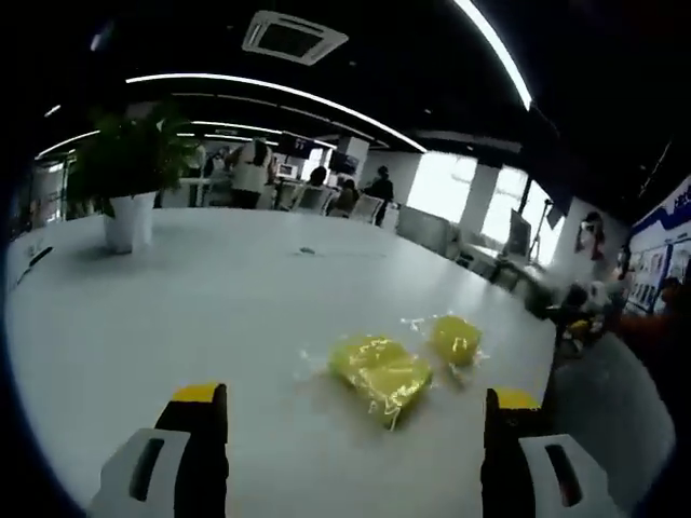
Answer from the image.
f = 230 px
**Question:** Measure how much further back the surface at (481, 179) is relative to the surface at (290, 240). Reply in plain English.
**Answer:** Around 3.31 meters, I think.

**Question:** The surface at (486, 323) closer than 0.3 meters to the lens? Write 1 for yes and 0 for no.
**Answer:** 0

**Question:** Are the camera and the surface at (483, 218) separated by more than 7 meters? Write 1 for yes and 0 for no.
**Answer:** 0

